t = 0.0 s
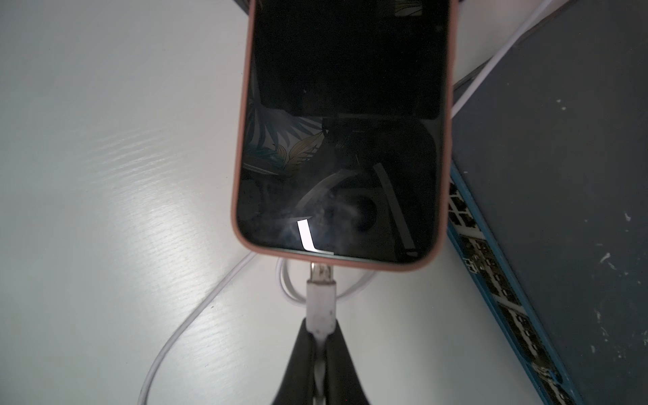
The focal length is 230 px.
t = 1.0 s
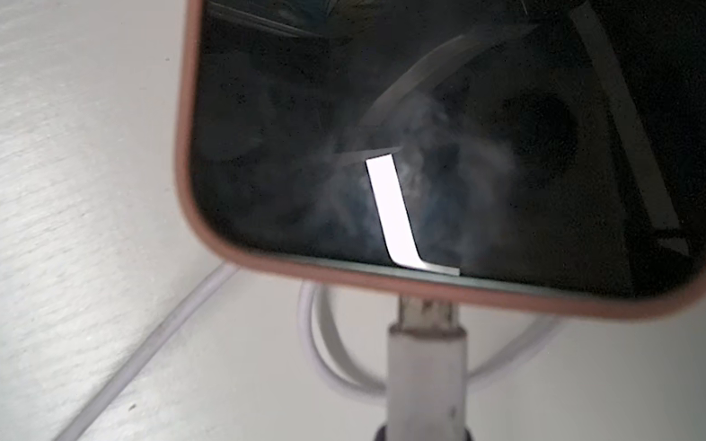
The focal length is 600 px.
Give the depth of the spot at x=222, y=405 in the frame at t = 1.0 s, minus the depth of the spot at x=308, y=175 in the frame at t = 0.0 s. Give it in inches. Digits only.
4.1

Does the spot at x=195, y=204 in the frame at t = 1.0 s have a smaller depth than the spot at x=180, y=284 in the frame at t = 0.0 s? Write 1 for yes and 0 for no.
1

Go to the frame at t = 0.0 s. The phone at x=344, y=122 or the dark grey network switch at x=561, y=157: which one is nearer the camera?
phone

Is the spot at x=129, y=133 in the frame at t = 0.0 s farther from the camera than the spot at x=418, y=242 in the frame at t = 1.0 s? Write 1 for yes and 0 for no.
1

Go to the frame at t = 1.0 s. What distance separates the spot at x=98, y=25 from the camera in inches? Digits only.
6.4

